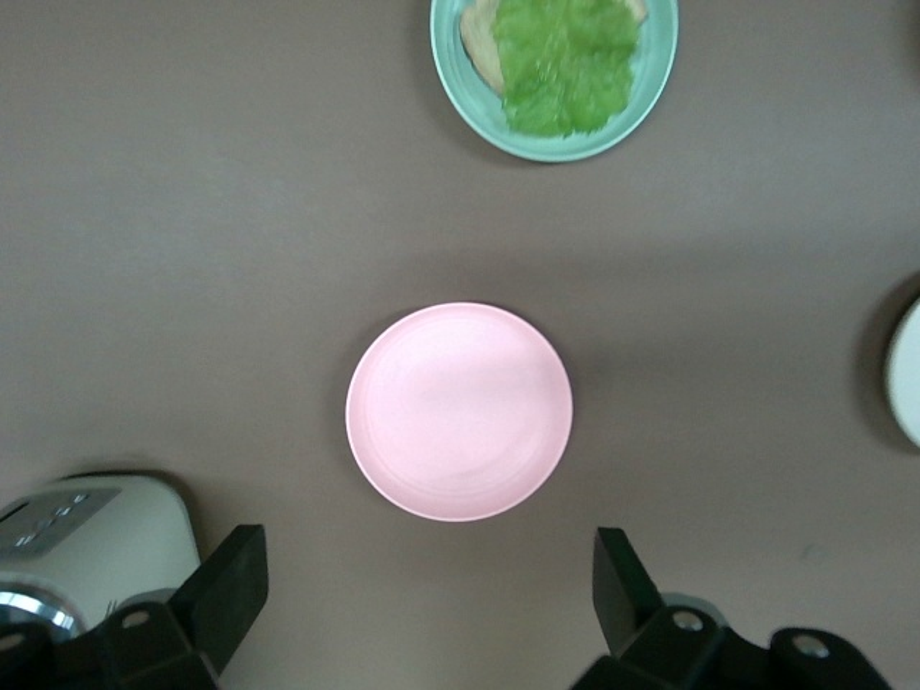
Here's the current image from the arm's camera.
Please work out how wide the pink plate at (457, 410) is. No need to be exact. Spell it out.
Twenty centimetres.
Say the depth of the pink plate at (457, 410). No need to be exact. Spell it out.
Fifty-one centimetres.
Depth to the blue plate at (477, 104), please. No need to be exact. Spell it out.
Forty-six centimetres.
